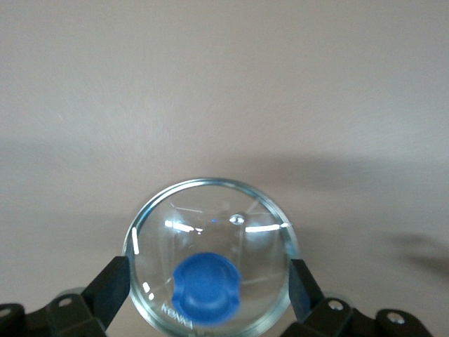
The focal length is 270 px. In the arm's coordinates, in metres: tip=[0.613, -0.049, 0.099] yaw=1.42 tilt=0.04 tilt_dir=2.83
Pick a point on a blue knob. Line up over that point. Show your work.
Blue knob: at (208, 288)
Spot straight below the gripper: (215, 230)
Error right in the image ~ -0.004 m
Error up in the image ~ -0.032 m
Image right, in the arm's axes = (cos(yaw), sin(yaw)) = (cos(1.42), sin(1.42)) = (0.150, 0.989)
Image up, in the arm's axes = (-sin(yaw), cos(yaw)) = (-0.989, 0.150)
Move = error right * image right + error up * image up = -0.004 * (0.150, 0.989) + (-0.032) * (-0.989, 0.150) = (0.031, -0.009) m
Goal = tip + move = (0.613, -0.049) + (0.031, -0.009) = (0.644, -0.058) m
Length of the move = sqrt(0.031**2 + (-0.009)**2) = 0.032 m
Lined up to begin with (within 0.02 m)? 0.032 >= 0.02, so no
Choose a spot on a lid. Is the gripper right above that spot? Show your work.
Lid: at (210, 210)
Spot straight below the gripper: (215, 230)
Error right in the image ~ -0.004 m
Error up in the image ~ 0.020 m
Image right, in the arm's axes = (cos(yaw), sin(yaw)) = (cos(1.42), sin(1.42)) = (0.150, 0.989)
Image up, in the arm's axes = (-sin(yaw), cos(yaw)) = (-0.989, 0.150)
Move = error right * image right + error up * image up = -0.004 * (0.150, 0.989) + 0.020 * (-0.989, 0.150) = (-0.020, -0.001) m
Goal = tip + move = (0.613, -0.049) + (-0.020, -0.001) = (0.593, -0.050) m
Length of the move = sqrt((-0.020)**2 + (-0.001)**2) = 0.02002 m
Lined up (within 0.02 m)? 0.02002 >= 0.02, so no
